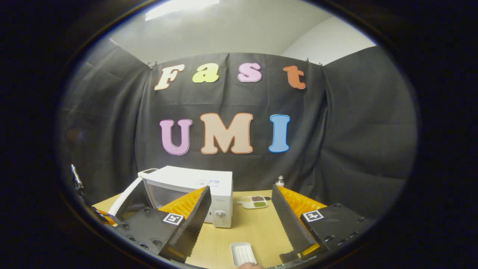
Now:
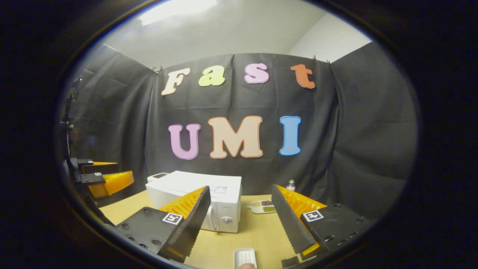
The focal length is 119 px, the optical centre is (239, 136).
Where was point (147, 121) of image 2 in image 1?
[139, 116]
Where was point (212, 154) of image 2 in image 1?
[203, 150]
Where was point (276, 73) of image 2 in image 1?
[269, 73]
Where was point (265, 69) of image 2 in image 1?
[258, 69]
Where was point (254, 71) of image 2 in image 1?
[248, 70]
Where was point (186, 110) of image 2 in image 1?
[179, 106]
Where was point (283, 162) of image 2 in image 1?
[273, 159]
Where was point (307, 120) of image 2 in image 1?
[296, 119]
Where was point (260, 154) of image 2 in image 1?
[250, 150]
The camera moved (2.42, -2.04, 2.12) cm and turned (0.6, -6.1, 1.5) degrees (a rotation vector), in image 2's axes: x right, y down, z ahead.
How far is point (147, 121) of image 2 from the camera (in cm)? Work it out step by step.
Same point in image 1: (139, 116)
Lens distortion: too large to triangulate
Estimated depth: about 86.1 cm
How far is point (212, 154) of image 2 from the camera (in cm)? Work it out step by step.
Same point in image 1: (203, 150)
Lens distortion: small
Without the rotation = (203, 150) rotated by (-0.6, 6.1, -1.5) degrees = (217, 152)
Shift in x = 217 - 212 = 5 px, too small to triangulate
Estimated depth: about 83.0 cm
